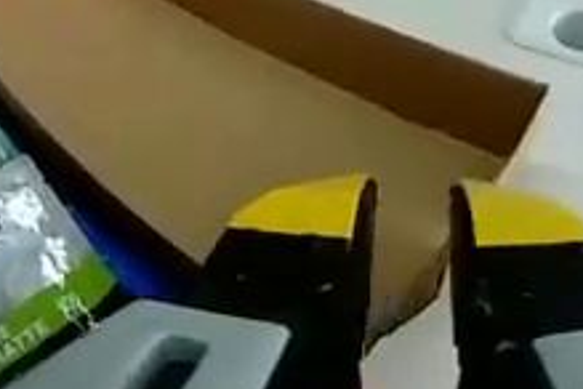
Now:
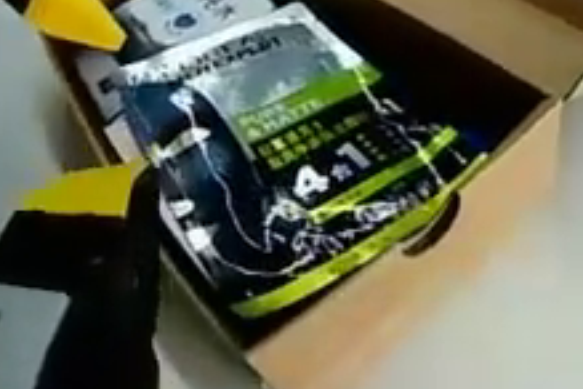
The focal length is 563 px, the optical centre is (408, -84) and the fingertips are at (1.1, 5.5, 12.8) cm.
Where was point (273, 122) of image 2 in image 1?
out of view
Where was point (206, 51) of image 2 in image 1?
out of view
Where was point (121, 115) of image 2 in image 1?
out of view
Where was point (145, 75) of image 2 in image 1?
out of view
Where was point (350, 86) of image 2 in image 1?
[76, 299]
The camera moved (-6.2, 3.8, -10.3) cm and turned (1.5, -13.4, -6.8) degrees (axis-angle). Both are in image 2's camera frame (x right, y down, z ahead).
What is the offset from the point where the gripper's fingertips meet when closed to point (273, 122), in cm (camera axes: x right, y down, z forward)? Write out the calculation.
Same point in image 1: out of view, so can't triangulate
Depth ≈ 22.7 cm
Right of the camera ≈ -5.9 cm
Down from the camera ≈ 8.9 cm
From the fingertips = (right, down, depth) - fingertips = (-5.9, 8.9, 22.7) - (1.1, 5.5, 12.8) = (-7.0, 3.4, 9.9) cm
Is that point where the fingertips would close? no
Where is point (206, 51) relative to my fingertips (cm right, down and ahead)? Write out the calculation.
Same point in image 1: out of view, so can't triangulate
Depth ≈ 27.0 cm
Right of the camera ≈ -10.4 cm
Down from the camera ≈ 7.0 cm
From the fingertips = (right, down, depth) - fingertips = (-10.4, 7.0, 27.0) - (1.1, 5.5, 12.8) = (-11.5, 1.5, 14.2) cm
Is that point where the fingertips would close? no
